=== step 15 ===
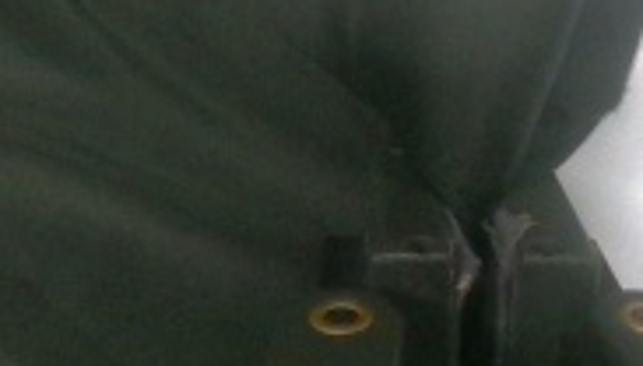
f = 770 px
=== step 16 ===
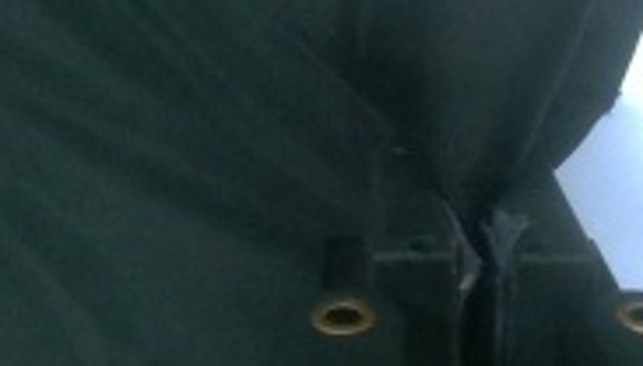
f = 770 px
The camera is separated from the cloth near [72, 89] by seventeen centimetres.
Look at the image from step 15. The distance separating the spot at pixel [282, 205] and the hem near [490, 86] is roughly four centimetres.
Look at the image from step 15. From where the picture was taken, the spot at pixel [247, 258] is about twelve centimetres away.
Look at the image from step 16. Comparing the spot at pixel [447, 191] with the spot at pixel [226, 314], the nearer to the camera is the spot at pixel [447, 191].
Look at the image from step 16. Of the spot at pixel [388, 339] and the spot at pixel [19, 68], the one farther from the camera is the spot at pixel [19, 68].
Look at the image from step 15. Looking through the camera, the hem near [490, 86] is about ten centimetres away.
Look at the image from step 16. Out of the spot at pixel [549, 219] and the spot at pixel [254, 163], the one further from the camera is the spot at pixel [254, 163].
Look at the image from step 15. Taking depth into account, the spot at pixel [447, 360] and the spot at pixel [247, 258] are five centimetres apart.
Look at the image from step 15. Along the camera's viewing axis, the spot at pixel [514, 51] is ten centimetres out.
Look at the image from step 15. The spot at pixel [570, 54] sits ten centimetres from the camera.
